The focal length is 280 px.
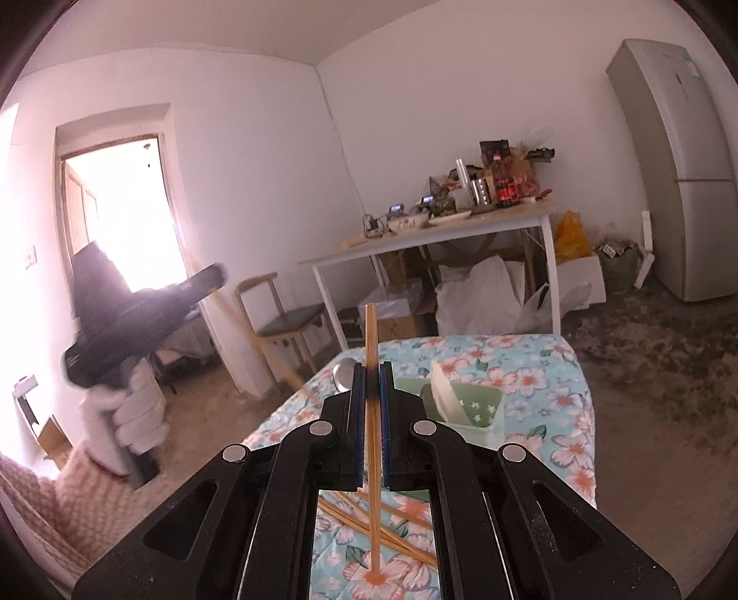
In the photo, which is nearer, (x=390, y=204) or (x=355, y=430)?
(x=355, y=430)

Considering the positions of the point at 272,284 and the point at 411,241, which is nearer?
the point at 411,241

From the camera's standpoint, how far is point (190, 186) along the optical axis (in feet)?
4.295

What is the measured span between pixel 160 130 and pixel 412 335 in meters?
2.018

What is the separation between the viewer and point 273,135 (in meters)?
1.806

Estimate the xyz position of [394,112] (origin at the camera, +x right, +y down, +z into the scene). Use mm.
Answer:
(159, -1599, 1993)

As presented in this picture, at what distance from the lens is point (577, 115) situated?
126.1 cm

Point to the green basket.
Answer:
[479,415]

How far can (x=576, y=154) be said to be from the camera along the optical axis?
1.385 metres

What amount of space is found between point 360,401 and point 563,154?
2148 mm

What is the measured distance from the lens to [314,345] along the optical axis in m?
1.996

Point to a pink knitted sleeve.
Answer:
[69, 503]

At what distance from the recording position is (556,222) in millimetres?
1585

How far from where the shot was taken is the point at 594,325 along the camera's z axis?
1181 mm

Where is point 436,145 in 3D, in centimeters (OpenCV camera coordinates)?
(47.3, -122.1, 191.8)

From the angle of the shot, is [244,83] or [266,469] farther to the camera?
[244,83]

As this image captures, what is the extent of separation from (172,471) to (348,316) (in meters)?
1.555

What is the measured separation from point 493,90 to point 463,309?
1.635 meters

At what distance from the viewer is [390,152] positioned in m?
2.148
